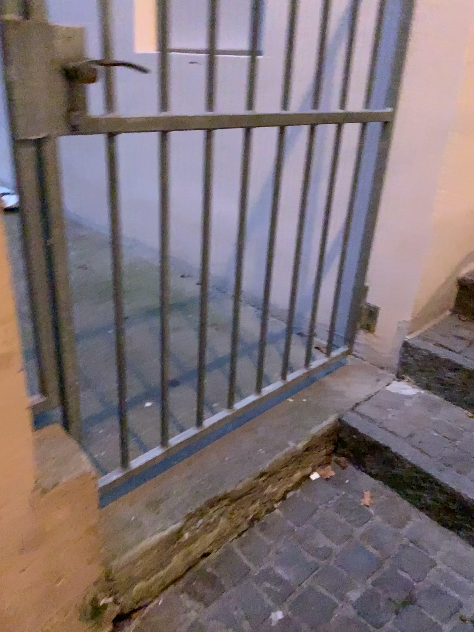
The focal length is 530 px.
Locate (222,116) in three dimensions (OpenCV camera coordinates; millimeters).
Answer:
(-32, -442, 1203)

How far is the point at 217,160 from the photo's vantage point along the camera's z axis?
2039 millimetres

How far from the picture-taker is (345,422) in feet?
5.57

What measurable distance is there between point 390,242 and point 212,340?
0.71 m

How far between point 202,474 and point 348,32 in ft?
4.74

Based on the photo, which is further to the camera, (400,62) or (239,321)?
(239,321)

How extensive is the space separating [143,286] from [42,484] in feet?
4.91

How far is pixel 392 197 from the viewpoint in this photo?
1.78 m

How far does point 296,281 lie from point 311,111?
1.95 feet

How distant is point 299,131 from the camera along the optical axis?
200 centimetres

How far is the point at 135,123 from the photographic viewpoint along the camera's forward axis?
1005 mm

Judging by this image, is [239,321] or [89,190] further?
[89,190]

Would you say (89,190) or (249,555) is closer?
(249,555)

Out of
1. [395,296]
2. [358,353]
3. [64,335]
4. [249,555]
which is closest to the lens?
[64,335]

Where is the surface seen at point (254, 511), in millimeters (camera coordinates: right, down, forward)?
(53, 583, 1519)

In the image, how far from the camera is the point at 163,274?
1085mm

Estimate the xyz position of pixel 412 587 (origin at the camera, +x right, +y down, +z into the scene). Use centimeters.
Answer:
(45, 72, 135)

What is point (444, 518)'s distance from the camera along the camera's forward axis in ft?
4.92

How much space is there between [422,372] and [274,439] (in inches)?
24.8

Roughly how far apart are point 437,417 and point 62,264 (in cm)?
130

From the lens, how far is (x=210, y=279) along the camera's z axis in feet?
6.27

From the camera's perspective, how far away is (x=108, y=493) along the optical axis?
4.31 ft

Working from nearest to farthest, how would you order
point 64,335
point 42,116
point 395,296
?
point 42,116 → point 64,335 → point 395,296
